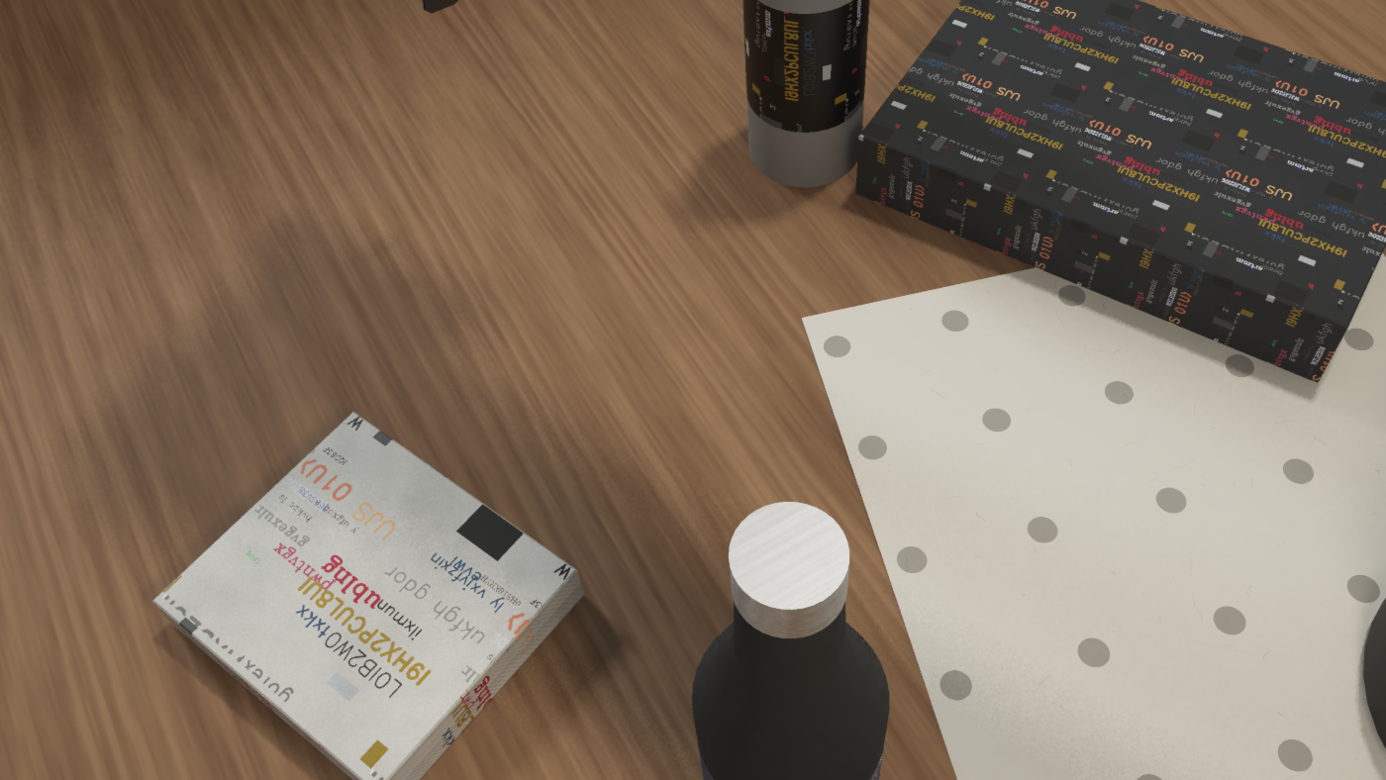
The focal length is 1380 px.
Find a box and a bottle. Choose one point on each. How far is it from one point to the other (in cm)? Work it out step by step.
Box: pixel (371, 603), depth ≈ 57.3 cm
Bottle: pixel (790, 660), depth ≈ 36.1 cm
Gap in the image plane ≈ 16.0 cm
Depth gap = 57.3 - 36.1 = 21.2 cm
Straight-line distance = √(gap in the image plane² + depth gap²) = √(16.0² + 21.2²) = 26.6 cm
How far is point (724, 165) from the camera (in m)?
0.73
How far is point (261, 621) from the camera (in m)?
0.57
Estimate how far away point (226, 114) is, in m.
0.78
